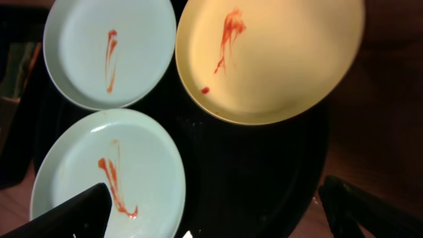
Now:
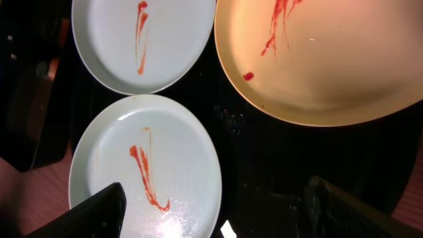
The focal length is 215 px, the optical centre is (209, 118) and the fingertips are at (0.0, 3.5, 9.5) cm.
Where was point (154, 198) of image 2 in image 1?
[123, 206]
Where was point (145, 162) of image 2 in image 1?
[113, 173]
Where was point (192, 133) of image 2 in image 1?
[158, 144]
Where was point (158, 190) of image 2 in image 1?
[126, 198]
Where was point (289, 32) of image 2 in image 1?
[234, 55]
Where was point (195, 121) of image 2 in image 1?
[162, 131]
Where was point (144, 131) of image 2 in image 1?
[113, 143]
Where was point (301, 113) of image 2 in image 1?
[248, 116]
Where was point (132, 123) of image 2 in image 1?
[101, 137]
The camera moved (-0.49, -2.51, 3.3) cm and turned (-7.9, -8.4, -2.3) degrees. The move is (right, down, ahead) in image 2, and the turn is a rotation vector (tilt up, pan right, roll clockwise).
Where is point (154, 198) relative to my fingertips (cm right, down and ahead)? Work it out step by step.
Same point in image 1: (123, 206)
Lens distortion: small
Corrected for the turn = (123, 206) rotated by (7.9, 8.4, 2.3) degrees = (158, 167)
Disparity in y = 167 - 198 = -31 px
Pixels from centre = 167 - 118 = 49 px
Depth = (focal length * move down - pixels from centre * move ahead) / disparity = (215 * (-2.51) - 49 * 3.3) / (-31) = (-539.65 - 161.7) / (-31) = -701.35 / (-31) = 22.6 cm
Right of the camera = (x - centre x) * depth / focal length = (154 - 209) * 22.6 / 215 = -5.8 cm
Down from the camera = (y - centre y) * depth / focal length = (198 - 118) * 22.6 / 215 = 8.4 cm
From the fingertips = (right, down, depth) - fingertips = (-5.8, 8.4, 22.6) - (0.0, 3.5, 9.5) = (-5.8, 4.9, 13.1) cm
Would closing now pinch that exact spot? no
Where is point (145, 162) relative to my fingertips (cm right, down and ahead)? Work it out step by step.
Same point in image 1: (113, 173)
Lens distortion: small
Corrected for the turn = (113, 173) rotated by (7.9, 8.4, 2.3) degrees = (149, 137)
Disparity in y = 137 - 162 = -25 px
Pixels from centre = 137 - 118 = 19 px
Depth = (focal length * move down - pixels from centre * move ahead) / disparity = (215 * (-2.51) - 19 * 3.3) / (-25) = (-539.65 - 62.7) / (-25) = -602.35 / (-25) = 24.1 cm
Right of the camera = (x - centre x) * depth / focal length = (145 - 209) * 24.1 / 215 = -7.2 cm
Down from the camera = (y - centre y) * depth / focal length = (162 - 118) * 24.1 / 215 = 4.9 cm
From the fingertips = (right, down, depth) - fingertips = (-7.2, 4.9, 24.1) - (0.0, 3.5, 9.5) = (-7.2, 1.4, 14.6) cm
Would closing now pinch that exact spot? no
